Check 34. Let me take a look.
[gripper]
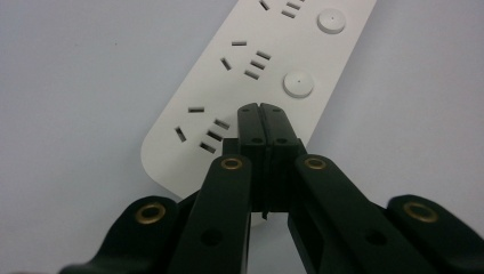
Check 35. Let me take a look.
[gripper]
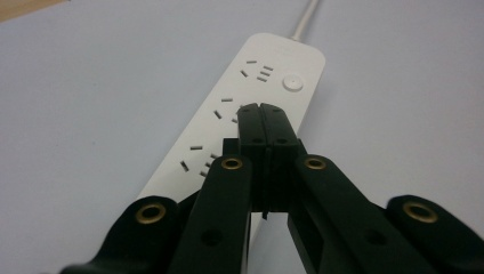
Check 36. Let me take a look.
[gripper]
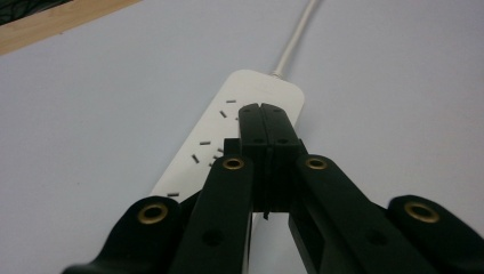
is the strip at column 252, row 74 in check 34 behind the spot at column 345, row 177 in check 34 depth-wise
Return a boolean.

True

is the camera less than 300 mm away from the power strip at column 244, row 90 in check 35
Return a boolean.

True

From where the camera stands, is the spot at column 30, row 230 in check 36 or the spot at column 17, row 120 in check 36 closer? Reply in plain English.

It looks like the spot at column 30, row 230 in check 36 is nearer.

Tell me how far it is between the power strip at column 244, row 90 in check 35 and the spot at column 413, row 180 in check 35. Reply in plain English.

I'd say 140 mm.

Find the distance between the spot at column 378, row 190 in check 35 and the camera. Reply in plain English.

Looks like 175 mm.

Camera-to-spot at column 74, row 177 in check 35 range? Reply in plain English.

It's roughly 177 mm from the lens.

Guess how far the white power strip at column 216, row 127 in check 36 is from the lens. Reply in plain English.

185 mm or so.

